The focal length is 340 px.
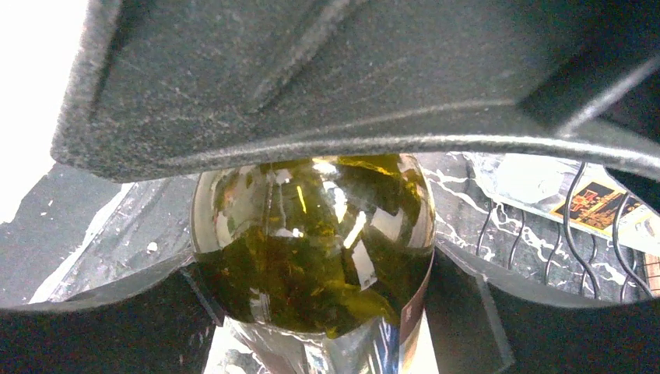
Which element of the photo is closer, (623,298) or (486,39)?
(486,39)

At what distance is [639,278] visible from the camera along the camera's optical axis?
0.337 metres

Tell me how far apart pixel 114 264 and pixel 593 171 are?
37.2 centimetres

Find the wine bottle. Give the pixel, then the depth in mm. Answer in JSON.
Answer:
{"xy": [311, 234], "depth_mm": 82}

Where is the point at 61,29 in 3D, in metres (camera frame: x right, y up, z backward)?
(-0.238, 0.142, -0.296)

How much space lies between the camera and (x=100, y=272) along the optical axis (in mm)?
236

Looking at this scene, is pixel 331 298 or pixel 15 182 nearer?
pixel 331 298

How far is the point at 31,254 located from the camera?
0.228m

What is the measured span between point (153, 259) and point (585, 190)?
0.345 m

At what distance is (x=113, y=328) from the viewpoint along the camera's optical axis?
0.063 meters

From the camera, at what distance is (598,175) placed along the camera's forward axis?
0.870 ft

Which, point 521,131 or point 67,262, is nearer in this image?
point 521,131

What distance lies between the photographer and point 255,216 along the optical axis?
8.4 centimetres

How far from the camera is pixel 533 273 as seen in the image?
315 mm

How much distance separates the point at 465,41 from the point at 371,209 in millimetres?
46

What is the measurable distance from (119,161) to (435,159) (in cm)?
31.6

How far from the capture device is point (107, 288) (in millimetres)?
81

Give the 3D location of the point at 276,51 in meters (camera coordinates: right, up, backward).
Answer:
(-0.007, 0.019, -0.046)
